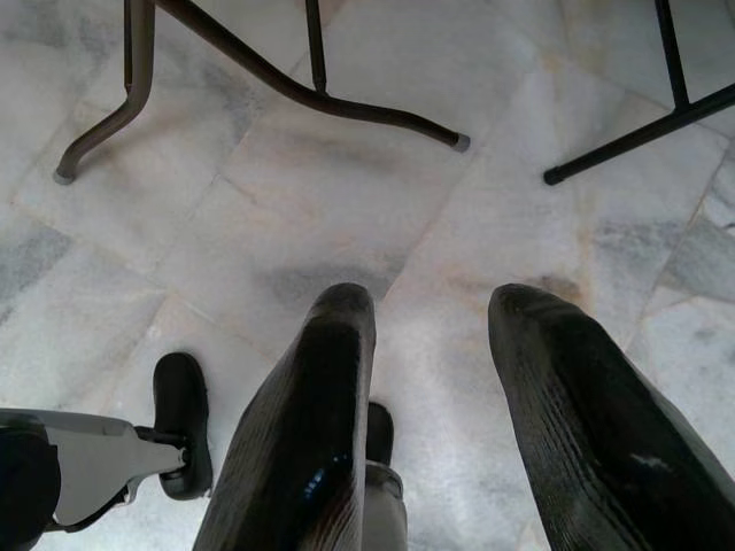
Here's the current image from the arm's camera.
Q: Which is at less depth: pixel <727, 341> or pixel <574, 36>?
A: pixel <727, 341>
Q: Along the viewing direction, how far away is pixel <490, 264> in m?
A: 0.675
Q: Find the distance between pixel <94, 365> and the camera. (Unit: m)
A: 0.665
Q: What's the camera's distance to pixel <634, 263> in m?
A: 0.671
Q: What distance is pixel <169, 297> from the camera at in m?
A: 0.679
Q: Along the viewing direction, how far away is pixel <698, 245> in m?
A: 0.673
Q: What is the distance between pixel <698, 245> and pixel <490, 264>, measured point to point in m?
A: 0.306
